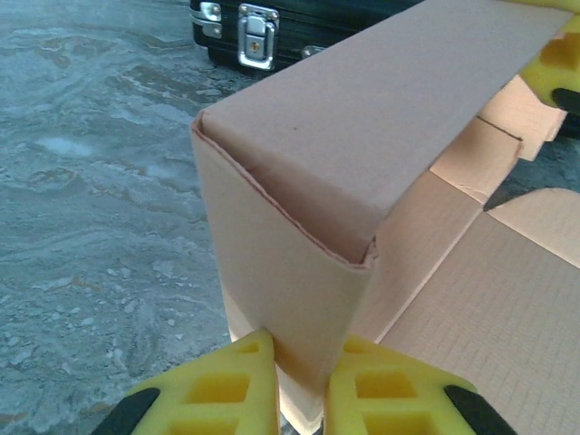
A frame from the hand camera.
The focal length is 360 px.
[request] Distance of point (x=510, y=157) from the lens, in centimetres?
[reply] Around 17 cm.
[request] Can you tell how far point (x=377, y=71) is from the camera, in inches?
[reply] I'd say 3 in.
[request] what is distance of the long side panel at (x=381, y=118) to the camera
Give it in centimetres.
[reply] Roughly 6 cm from the viewpoint.
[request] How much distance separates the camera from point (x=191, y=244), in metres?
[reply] It's 0.16 m away.
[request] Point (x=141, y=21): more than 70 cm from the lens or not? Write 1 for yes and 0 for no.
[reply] 0
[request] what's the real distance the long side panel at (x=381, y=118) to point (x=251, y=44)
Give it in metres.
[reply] roughly 0.21 m
